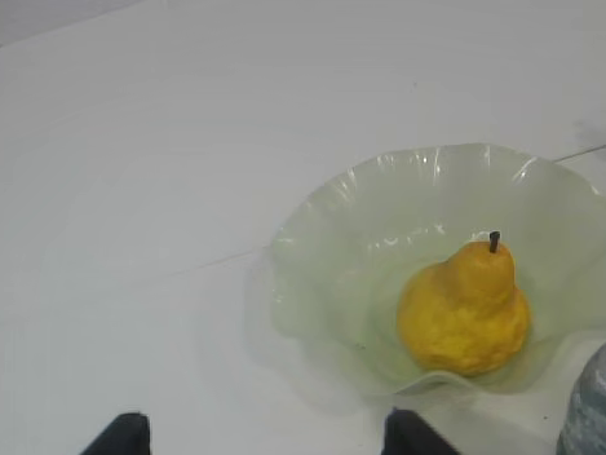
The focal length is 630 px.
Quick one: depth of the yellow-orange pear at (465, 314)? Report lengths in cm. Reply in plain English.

The camera sees the yellow-orange pear at (465, 314) at a depth of 35.0 centimetres.

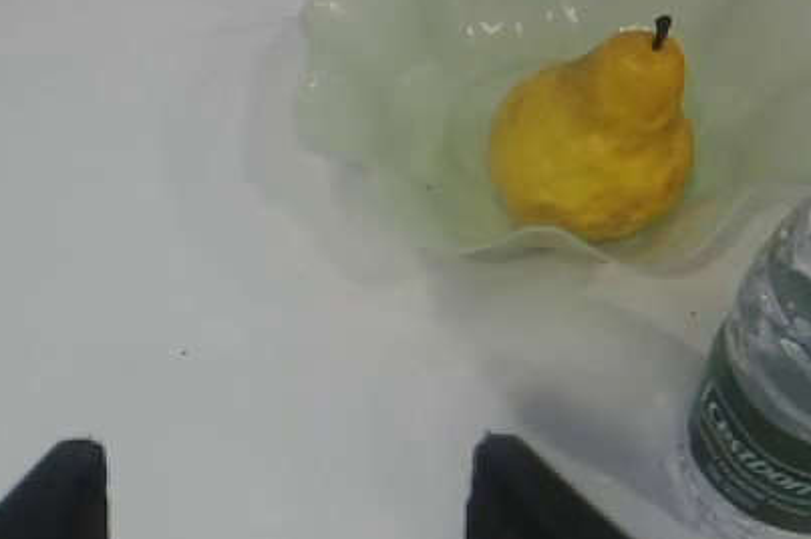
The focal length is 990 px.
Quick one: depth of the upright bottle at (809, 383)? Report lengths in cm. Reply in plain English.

The camera sees the upright bottle at (809, 383) at a depth of 23.8 centimetres.

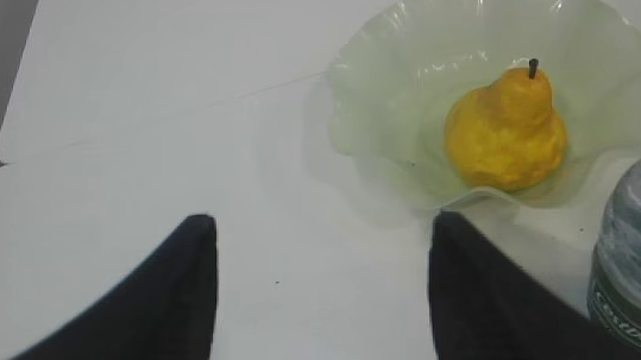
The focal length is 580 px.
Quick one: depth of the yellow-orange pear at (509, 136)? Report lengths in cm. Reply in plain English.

The camera sees the yellow-orange pear at (509, 136) at a depth of 35.1 centimetres.

